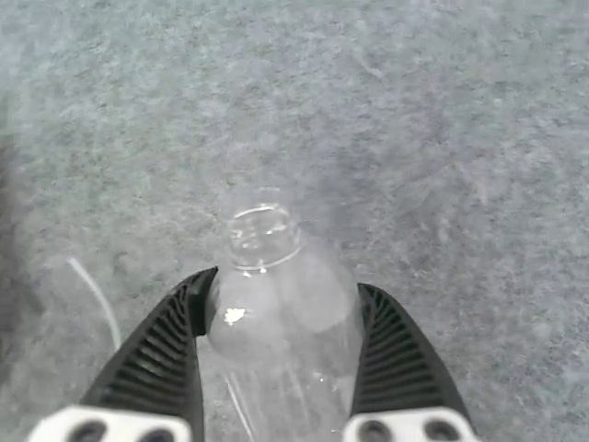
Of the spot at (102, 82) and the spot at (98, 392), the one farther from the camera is the spot at (102, 82).
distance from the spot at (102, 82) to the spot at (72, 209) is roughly 9.4cm
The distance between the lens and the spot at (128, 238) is 25.3cm.
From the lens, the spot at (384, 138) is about 26.1cm away.
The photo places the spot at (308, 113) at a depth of 27.0cm.
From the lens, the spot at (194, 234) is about 25.0cm away.
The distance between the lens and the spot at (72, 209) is 26.3cm.
